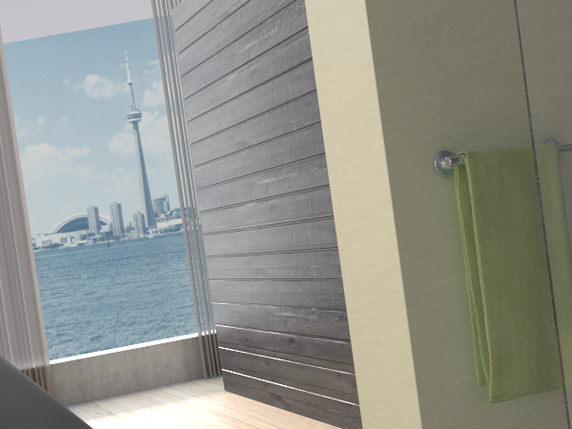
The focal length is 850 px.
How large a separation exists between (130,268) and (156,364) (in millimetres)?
29784

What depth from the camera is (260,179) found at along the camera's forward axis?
3.95 meters

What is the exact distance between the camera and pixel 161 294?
3425 centimetres

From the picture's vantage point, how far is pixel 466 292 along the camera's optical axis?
4.88ft

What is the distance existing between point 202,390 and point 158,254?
2985cm

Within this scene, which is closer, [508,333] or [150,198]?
[508,333]

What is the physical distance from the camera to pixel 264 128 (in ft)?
12.6

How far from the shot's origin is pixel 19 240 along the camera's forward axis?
187 inches

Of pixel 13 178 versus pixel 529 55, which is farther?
pixel 13 178

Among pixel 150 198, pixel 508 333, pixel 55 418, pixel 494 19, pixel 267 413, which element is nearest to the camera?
pixel 508 333

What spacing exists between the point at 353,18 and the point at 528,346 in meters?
0.63

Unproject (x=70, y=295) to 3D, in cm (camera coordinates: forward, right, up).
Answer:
(3448, -894, -333)

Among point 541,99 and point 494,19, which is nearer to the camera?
point 541,99

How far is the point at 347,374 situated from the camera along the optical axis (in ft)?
11.3

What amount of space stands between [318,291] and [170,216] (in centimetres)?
3102

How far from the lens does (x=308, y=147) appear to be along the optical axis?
3.50 metres

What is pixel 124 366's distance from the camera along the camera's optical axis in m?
5.00

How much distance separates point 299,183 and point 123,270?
31.6 metres

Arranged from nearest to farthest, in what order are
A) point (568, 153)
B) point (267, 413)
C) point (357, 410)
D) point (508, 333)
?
point (568, 153) < point (508, 333) < point (357, 410) < point (267, 413)

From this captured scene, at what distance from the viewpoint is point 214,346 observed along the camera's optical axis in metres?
5.26

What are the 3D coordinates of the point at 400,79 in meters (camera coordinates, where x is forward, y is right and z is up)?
(1.46, 0.19, 0.23)

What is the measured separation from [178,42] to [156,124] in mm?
30065

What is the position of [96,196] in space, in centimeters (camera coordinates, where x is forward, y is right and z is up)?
(3441, -777, 73)
